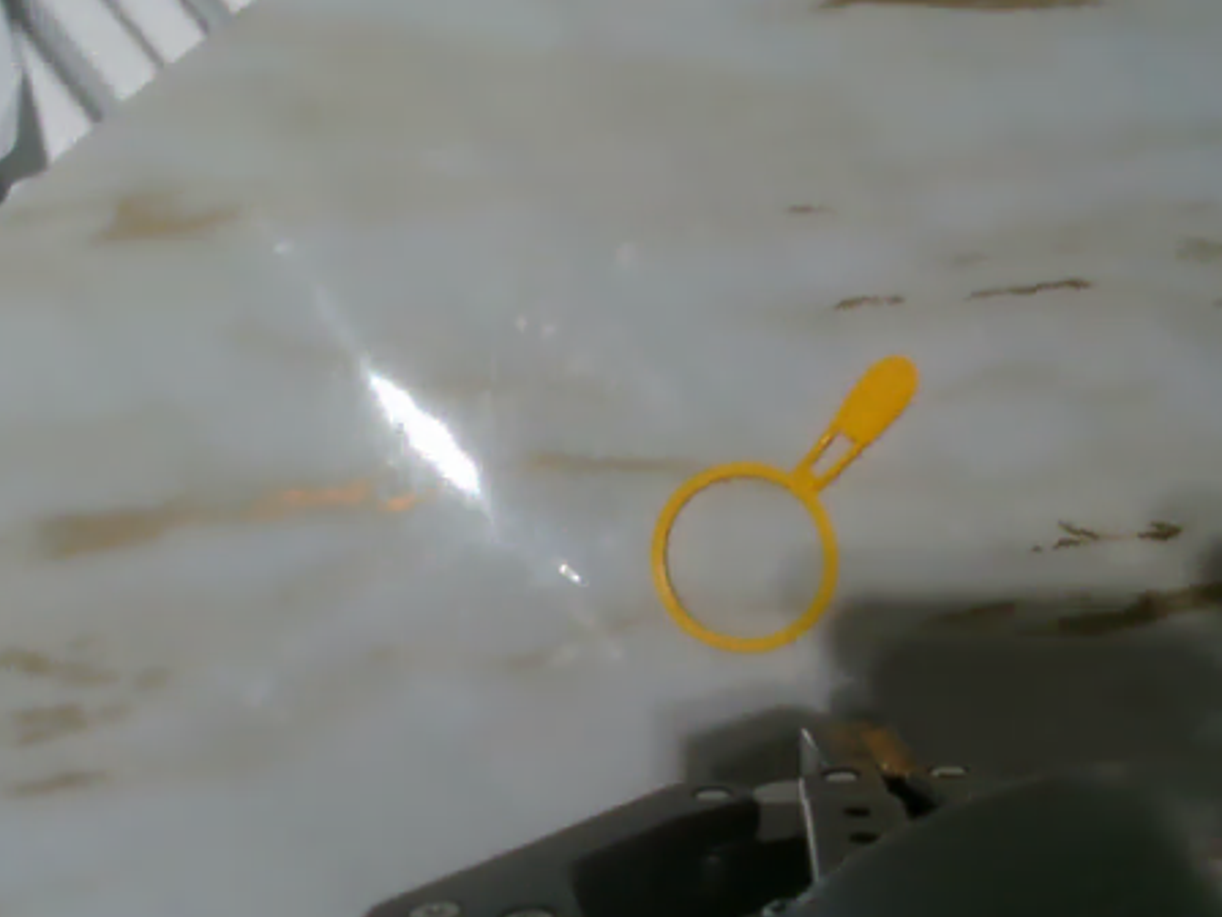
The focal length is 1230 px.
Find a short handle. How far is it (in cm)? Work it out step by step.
Position in the image: (879, 397)
Endpoints: (806, 485), (909, 361)
Size in the image = √((909 - 806)² + (485 - 361)²) = 161 px
True size ≈ 5.2 cm
Depth = focal length × true size / size in the image = 1230 × 5.2 / 161 = 39.7 cm
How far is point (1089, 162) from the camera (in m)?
0.403
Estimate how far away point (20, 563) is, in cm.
38.9
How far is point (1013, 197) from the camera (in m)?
0.402
